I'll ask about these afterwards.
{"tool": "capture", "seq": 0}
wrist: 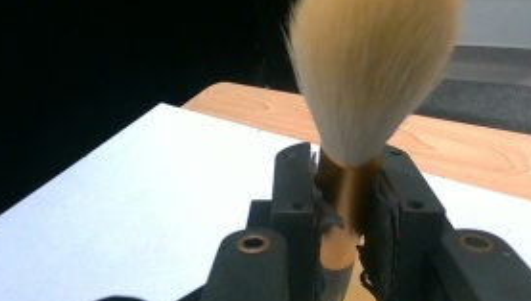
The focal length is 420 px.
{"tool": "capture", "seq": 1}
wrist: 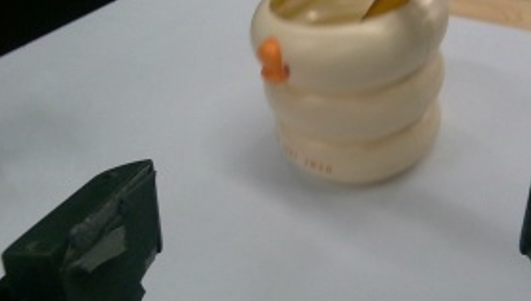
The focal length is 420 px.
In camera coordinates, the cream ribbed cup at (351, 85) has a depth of 7.5 inches.
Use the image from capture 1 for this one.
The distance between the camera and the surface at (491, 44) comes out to 12.5 inches.
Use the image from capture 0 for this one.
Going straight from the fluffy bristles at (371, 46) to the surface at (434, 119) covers 14.9 inches.
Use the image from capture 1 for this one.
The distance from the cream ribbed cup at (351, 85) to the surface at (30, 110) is 13.0 inches.
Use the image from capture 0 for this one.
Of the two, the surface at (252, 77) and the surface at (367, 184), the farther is the surface at (252, 77).
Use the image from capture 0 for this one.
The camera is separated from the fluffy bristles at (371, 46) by 2.7 inches.
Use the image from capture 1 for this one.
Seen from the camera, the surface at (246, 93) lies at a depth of 13.6 inches.
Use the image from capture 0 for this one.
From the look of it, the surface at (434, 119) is 16.2 inches from the camera.
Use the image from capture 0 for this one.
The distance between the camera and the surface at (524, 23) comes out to 55.4 inches.
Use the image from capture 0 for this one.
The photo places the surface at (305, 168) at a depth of 3.7 inches.
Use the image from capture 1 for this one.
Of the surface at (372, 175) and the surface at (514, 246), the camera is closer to the surface at (514, 246).
